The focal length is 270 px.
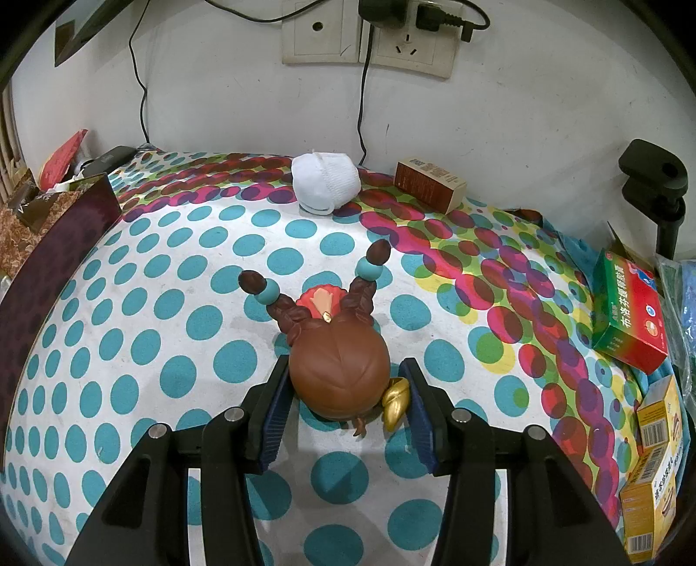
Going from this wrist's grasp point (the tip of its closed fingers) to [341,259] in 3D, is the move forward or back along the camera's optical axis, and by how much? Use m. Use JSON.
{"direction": "forward", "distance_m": 0.046}

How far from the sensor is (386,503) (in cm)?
8.8

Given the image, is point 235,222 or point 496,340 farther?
point 235,222

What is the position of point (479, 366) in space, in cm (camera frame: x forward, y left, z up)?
(13.1, -7.2, -3.9)

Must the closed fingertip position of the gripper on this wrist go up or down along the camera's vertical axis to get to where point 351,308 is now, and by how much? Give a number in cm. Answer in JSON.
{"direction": "up", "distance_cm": 3.1}

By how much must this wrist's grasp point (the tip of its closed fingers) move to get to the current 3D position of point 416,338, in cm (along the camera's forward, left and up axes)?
(1.2, -3.6, 1.3)

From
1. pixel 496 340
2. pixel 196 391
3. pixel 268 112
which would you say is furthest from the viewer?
pixel 268 112

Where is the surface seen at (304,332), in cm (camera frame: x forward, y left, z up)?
(10.5, 1.7, -1.4)

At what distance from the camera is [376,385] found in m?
0.092

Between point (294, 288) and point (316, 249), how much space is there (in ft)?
0.121

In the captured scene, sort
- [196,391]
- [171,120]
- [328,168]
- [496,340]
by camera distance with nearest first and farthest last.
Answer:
[196,391], [496,340], [328,168], [171,120]

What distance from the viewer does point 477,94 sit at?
0.170 m

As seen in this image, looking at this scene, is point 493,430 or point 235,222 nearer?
point 493,430

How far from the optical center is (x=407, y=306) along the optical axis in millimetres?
154

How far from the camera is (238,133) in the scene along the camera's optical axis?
11.03 inches

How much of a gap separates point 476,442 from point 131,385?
0.547ft

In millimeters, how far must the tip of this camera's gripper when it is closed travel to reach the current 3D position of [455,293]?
85

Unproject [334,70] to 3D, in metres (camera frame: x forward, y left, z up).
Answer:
(0.194, 0.012, 0.222)

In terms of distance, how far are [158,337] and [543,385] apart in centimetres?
23.3

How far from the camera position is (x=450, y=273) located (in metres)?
0.173

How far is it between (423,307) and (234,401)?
0.116 m

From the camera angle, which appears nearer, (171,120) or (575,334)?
(575,334)

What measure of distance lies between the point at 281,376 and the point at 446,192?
19.3 cm

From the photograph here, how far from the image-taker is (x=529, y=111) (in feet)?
0.518

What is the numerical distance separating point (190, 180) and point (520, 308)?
0.349m

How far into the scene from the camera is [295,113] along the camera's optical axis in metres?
0.244

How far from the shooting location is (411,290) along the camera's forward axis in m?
0.162
